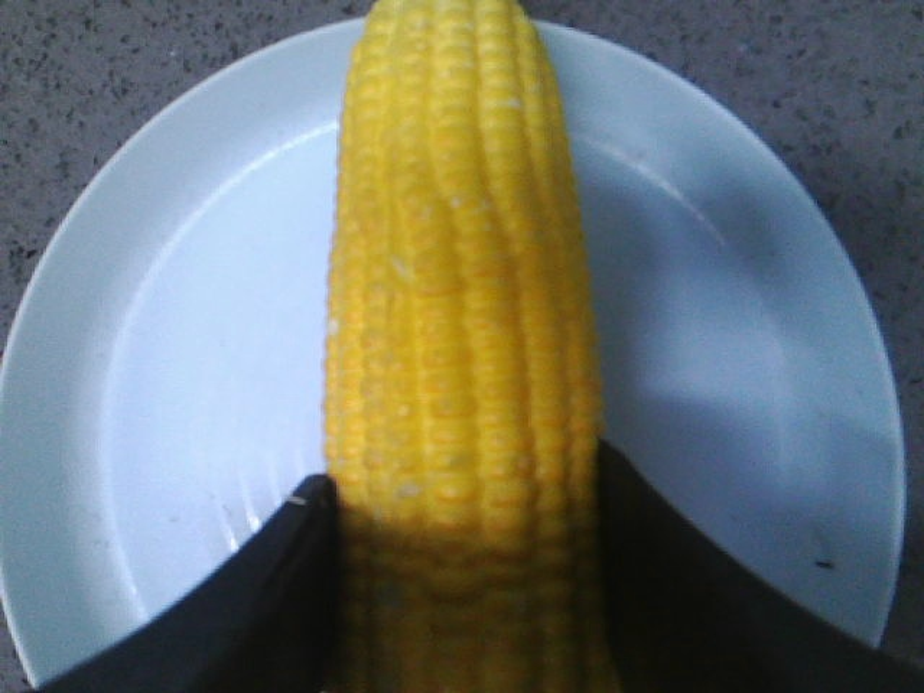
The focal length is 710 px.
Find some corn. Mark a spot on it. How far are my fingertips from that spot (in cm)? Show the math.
Where the fingertips would meet: at (475, 525), depth ≈ 11.7 cm
Corn: at (464, 400), depth ≈ 10.4 cm
Forward = object depth - fingertip depth = 10.4 - 11.7 = -1.3 cm
Right of the fingertips ≈ -0.2 cm
Down from the fingertips ≈ -2.2 cm
Total distance = √(forward² + right² + down²) = √((-1.3)² + (-0.2)² + (-2.2)²) = 2.6 cm
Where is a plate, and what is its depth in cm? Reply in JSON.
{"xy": [162, 400], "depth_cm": 17.0}
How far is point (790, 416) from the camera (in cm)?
14.3
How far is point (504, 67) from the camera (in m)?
0.124
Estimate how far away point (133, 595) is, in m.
0.164
